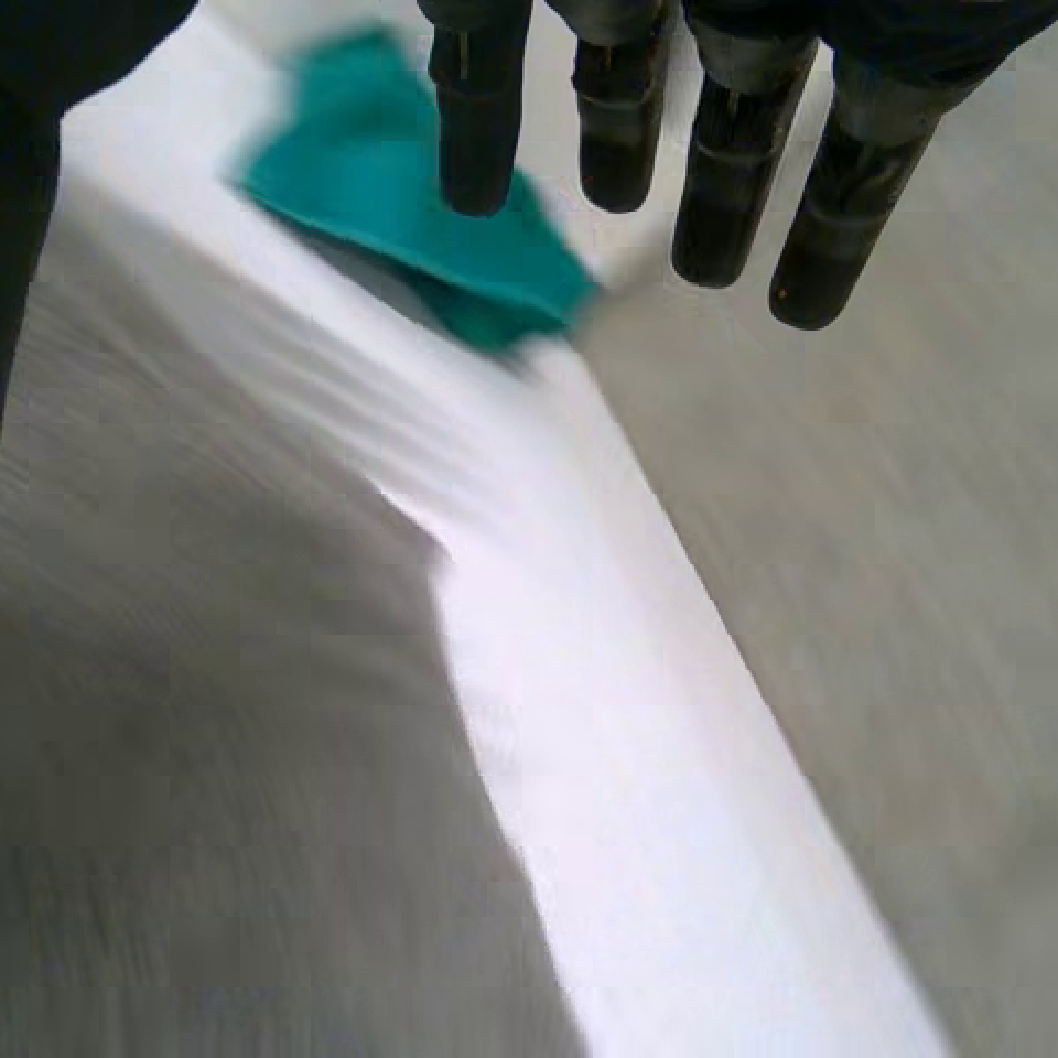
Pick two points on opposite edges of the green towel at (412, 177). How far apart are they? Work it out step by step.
Actual size: about 23.9 cm
Edge pixels: (294, 98), (587, 295)
Size in the image = sqrt((587 - 294)^2 + (295 - 98)^2) = 353 px
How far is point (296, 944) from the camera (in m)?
0.198
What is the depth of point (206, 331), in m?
0.342
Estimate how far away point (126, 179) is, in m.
0.371
